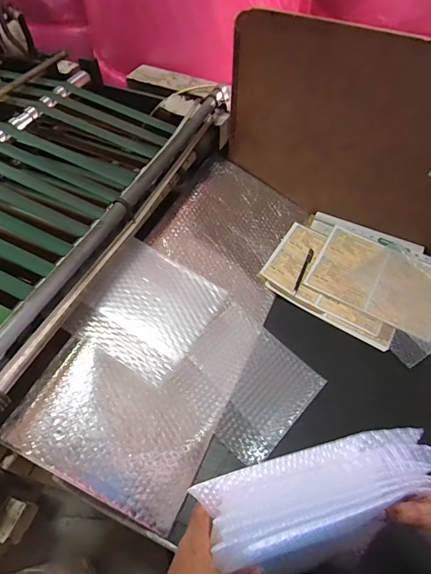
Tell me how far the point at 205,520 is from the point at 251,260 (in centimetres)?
57.4

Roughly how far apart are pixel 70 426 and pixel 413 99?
0.81 metres

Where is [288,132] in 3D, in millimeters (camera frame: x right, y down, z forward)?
(178, -378, 917)

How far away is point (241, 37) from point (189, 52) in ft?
0.99

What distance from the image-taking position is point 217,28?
95.1cm

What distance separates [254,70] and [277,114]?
0.11 metres

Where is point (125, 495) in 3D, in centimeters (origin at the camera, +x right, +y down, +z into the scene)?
(-14.5, 33.6, 60.3)

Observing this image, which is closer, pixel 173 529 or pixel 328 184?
pixel 173 529

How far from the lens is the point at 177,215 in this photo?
86.5 centimetres

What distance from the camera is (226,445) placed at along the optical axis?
0.69 metres

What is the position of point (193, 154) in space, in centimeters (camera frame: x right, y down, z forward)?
(-5.0, -30.4, 85.7)

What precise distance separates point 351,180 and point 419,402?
0.53 meters

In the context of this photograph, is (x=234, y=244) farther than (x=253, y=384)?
Yes

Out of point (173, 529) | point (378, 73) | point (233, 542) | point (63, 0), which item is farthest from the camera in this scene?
point (63, 0)

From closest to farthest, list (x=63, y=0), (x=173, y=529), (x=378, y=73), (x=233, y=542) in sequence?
1. (x=233, y=542)
2. (x=173, y=529)
3. (x=378, y=73)
4. (x=63, y=0)

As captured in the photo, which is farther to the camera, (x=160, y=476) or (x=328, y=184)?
(x=328, y=184)

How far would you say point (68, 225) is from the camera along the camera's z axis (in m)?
0.71

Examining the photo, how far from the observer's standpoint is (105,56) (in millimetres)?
1159

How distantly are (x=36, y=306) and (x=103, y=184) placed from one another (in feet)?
1.11

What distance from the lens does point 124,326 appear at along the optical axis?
663mm

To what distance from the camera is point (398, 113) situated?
2.317 feet

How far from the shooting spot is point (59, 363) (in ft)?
2.13

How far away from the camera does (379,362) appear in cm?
78.5
